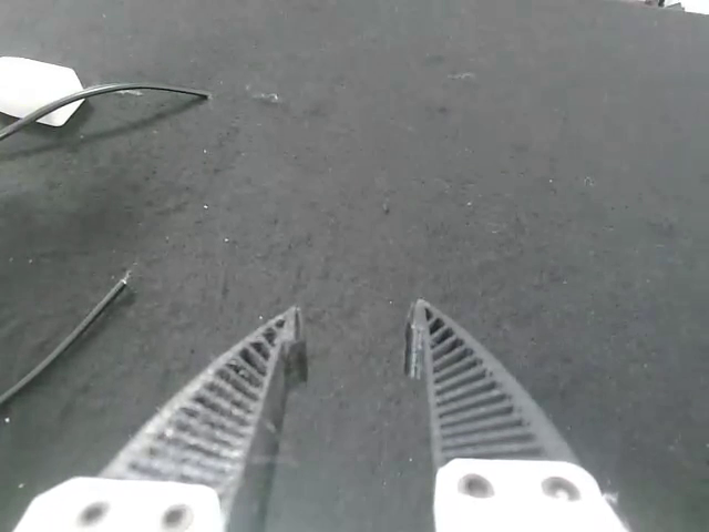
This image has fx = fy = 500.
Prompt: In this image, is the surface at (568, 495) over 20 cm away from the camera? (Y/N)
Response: N.

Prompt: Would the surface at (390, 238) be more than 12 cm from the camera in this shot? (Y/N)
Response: Y.

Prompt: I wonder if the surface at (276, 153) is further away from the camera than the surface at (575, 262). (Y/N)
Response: Y.

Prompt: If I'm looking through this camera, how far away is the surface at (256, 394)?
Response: Maybe 10.1 cm.

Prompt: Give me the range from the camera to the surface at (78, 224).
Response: 24.7 cm.

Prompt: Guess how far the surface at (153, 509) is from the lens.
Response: Approximately 7.4 cm.

